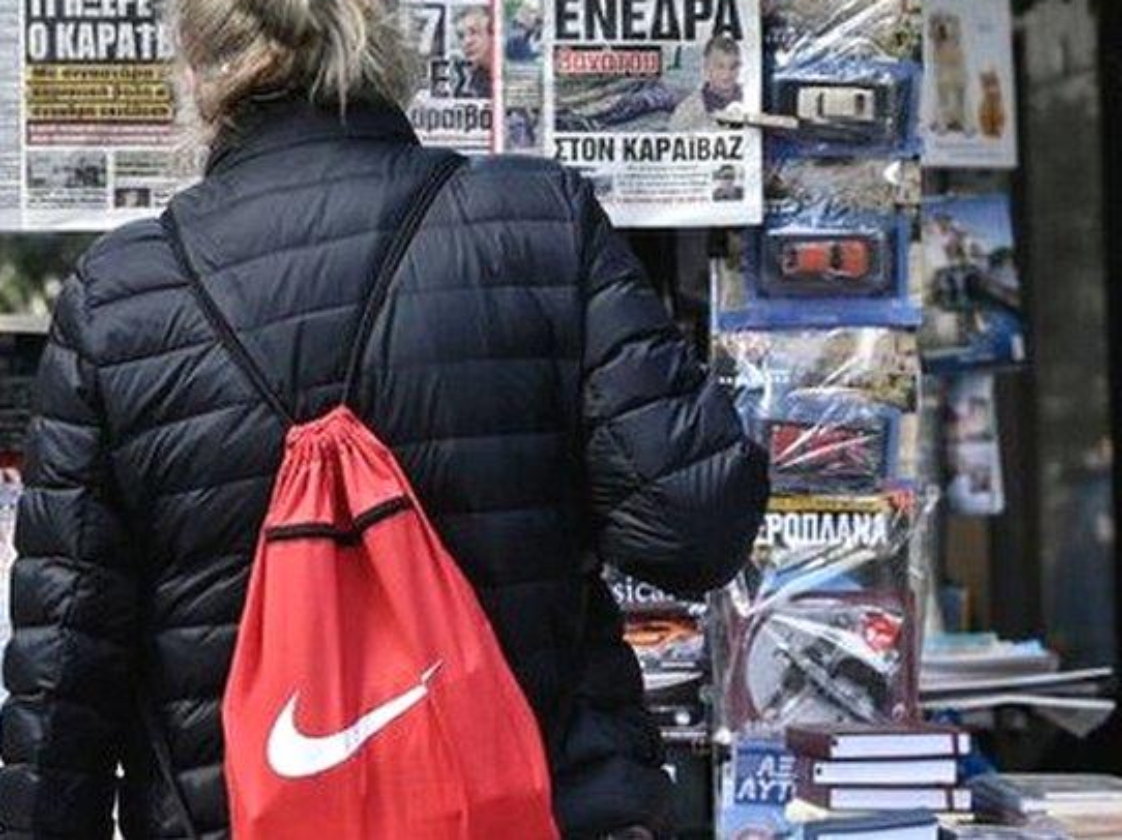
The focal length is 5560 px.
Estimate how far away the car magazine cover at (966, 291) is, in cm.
1067.2
